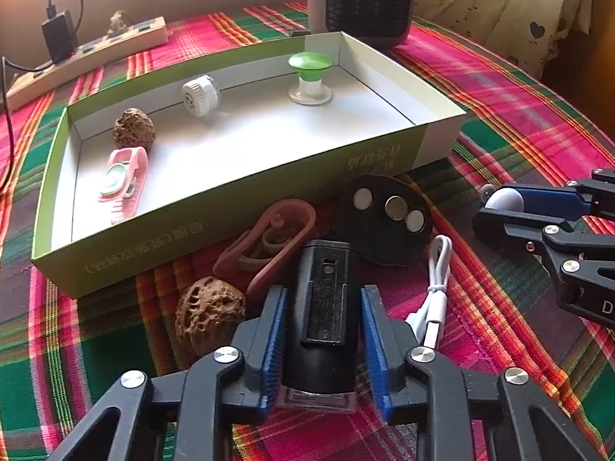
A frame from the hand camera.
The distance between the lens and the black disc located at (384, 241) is 133 mm.
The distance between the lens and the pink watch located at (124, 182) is 138 mm.
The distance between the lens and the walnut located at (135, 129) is 163 mm.
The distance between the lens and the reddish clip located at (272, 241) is 132 mm.
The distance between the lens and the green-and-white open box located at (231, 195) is 123 mm.
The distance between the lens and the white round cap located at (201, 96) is 189 mm.
